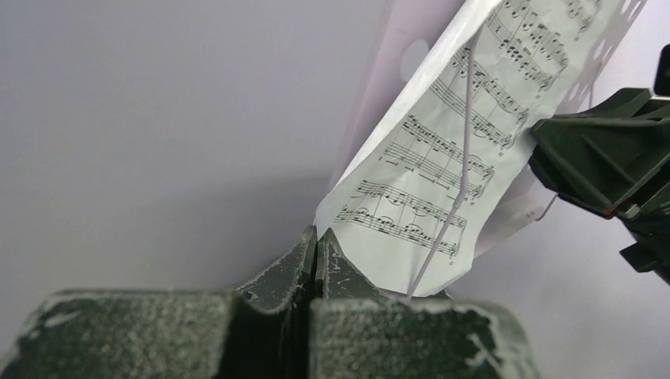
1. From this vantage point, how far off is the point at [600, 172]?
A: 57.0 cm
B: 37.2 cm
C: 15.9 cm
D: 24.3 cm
D
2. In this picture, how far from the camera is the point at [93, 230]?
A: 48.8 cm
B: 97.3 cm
A
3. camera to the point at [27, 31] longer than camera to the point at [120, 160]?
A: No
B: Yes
A
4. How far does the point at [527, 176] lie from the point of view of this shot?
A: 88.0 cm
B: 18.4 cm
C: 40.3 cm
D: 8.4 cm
C
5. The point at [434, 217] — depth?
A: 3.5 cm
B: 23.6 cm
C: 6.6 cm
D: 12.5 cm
B
